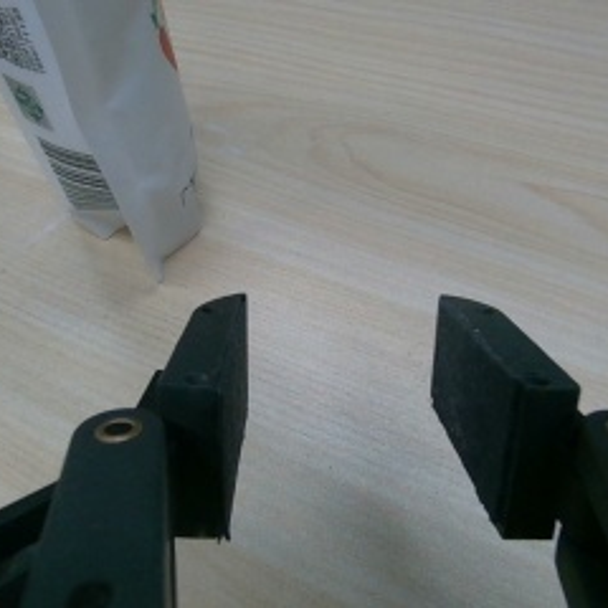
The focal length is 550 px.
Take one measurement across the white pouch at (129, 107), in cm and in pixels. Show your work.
Real size ≈ 4.4 cm
Opposite edges: (35, 150), (181, 84)
Apparent size = sqrt((181 - 35)^2 + (150 - 84)^2) = 160 px
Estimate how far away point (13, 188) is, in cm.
20.3
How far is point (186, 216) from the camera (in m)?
0.172
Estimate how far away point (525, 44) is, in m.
0.254
